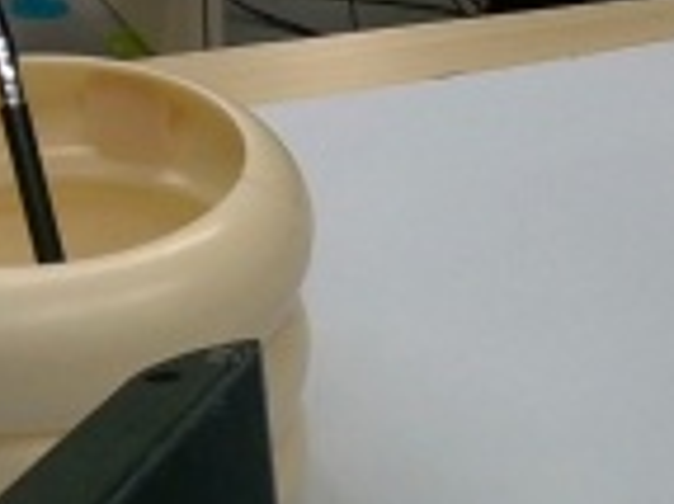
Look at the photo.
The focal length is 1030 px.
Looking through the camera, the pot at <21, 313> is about eighteen centimetres away.
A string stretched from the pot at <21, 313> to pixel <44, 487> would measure eleven centimetres.
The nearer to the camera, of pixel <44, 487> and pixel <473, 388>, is pixel <44, 487>.
